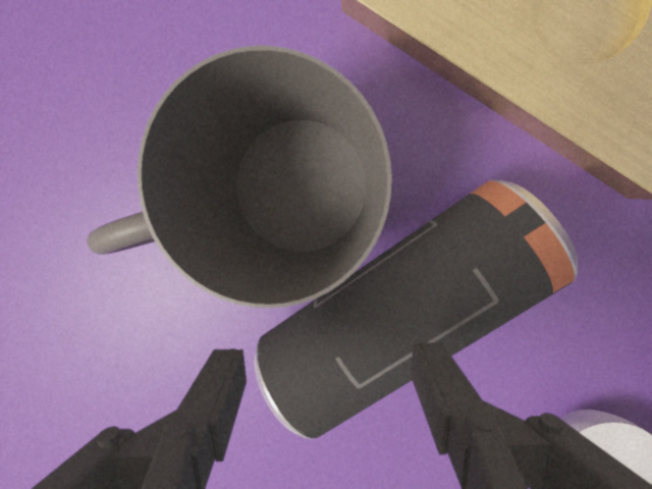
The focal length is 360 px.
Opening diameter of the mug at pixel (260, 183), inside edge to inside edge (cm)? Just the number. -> 7.4
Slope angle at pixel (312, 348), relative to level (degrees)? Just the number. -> 34
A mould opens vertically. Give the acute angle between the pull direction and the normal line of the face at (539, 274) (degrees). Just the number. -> 17
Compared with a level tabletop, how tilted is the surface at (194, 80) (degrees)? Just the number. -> 90
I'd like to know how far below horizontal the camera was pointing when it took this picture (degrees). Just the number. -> 81
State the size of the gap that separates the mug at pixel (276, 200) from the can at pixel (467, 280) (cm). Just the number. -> 1.1
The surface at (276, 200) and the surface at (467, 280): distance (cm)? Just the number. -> 10.0
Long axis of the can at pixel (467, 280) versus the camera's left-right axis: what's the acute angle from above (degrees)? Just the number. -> 36
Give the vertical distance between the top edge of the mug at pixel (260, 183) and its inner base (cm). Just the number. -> 7.7
